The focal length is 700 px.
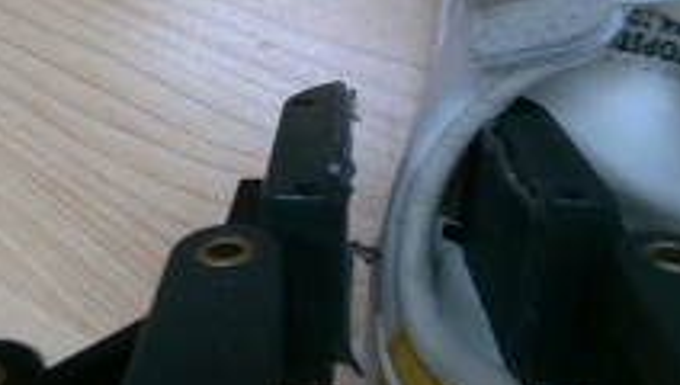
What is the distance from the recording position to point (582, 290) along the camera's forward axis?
7.5cm

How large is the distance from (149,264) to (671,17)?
10.6 cm

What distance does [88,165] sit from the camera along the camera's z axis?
0.492ft

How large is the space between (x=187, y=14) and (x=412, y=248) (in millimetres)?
94

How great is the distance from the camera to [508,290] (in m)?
0.08

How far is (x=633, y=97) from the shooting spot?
0.09 m

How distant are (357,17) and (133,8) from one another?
0.05 meters

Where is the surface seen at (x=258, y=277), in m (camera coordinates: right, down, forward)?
(-0.008, 0.008, 0.069)

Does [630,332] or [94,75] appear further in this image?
[94,75]

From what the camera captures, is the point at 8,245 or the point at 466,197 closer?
the point at 466,197

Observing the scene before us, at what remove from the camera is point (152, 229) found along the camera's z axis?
146 millimetres

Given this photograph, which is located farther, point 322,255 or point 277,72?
point 277,72

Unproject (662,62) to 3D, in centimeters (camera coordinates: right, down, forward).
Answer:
(4.3, -1.7, 9.1)

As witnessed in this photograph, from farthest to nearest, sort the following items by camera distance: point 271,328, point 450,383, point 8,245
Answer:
point 8,245
point 450,383
point 271,328

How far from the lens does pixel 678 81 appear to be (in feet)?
0.30

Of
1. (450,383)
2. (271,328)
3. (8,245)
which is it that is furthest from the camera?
(8,245)

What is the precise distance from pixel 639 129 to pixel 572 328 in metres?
0.03

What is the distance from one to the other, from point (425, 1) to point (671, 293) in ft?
0.35

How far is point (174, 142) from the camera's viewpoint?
15.1 centimetres

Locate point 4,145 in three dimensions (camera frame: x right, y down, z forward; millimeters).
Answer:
(-72, -10, 151)

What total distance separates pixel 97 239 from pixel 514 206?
0.10 m

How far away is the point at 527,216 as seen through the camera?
76 millimetres

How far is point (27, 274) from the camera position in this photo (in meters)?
0.14
